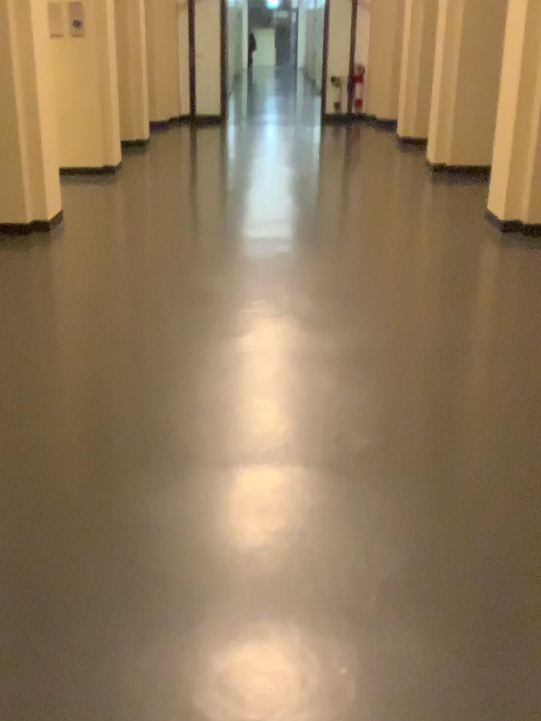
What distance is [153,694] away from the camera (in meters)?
2.12

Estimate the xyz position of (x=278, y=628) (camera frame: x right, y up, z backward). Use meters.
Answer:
(0.02, -0.69, -2.39)

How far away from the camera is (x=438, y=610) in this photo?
2476mm

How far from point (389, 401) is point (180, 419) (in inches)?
34.4

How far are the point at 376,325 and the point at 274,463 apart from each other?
1743mm

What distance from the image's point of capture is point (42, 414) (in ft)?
12.3

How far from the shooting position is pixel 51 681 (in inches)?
84.5

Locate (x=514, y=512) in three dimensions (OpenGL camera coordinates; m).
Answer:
(0.77, -0.48, -3.01)

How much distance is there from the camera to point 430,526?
9.56 feet

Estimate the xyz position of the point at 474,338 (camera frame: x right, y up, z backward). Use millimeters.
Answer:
(998, 103, -4703)

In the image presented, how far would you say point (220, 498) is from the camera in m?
3.06

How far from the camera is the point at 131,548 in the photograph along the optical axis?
9.02 feet

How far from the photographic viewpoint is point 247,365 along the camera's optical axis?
14.1ft

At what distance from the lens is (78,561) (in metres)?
2.67
